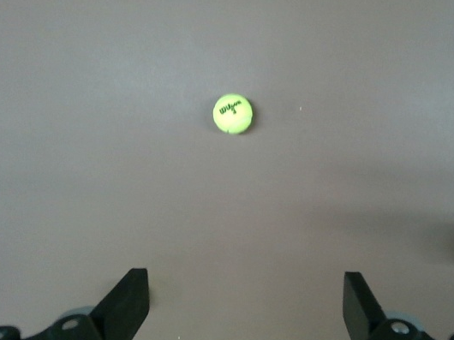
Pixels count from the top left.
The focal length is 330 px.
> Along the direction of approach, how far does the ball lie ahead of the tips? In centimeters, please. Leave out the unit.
41.1
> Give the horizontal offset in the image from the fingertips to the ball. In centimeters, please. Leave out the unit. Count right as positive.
-4.8
